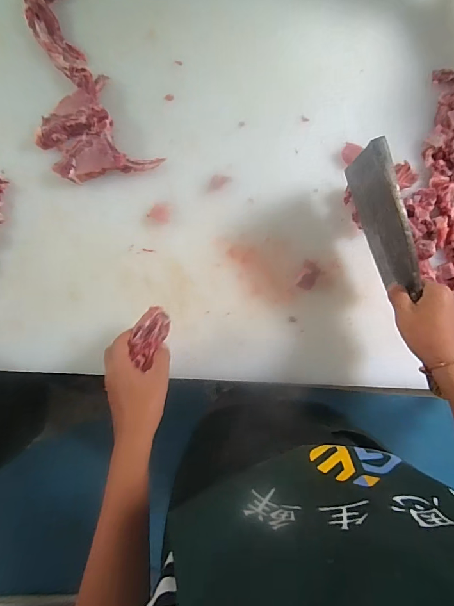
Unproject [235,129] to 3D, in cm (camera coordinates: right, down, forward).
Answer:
(1.4, -29.9, 61.5)

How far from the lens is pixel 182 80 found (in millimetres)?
620

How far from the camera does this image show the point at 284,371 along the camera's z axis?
58.0 cm

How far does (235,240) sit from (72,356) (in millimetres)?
328

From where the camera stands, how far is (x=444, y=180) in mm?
593

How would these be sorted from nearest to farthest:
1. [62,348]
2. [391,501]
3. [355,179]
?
1. [391,501]
2. [355,179]
3. [62,348]

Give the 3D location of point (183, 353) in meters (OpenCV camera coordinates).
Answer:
(-0.068, 0.079, 0.571)

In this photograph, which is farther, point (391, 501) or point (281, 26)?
point (281, 26)

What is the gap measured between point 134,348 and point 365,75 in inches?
23.31

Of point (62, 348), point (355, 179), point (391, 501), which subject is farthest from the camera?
point (62, 348)

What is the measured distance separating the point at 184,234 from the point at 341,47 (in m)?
0.42

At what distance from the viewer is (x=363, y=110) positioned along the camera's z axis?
61.2cm

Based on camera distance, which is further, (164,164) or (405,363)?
(164,164)

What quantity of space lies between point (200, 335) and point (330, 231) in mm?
275

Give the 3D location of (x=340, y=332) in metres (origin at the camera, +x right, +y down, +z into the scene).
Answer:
(0.181, 0.046, 0.581)

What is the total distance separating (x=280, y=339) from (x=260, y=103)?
1.322 feet

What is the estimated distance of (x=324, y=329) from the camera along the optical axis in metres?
0.59

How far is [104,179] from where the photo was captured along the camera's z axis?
603 millimetres

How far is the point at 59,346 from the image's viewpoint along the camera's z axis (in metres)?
0.59

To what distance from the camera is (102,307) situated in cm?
60.1

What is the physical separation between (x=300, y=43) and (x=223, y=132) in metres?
0.20

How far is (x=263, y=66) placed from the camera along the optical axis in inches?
24.19

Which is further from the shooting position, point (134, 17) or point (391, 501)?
point (134, 17)
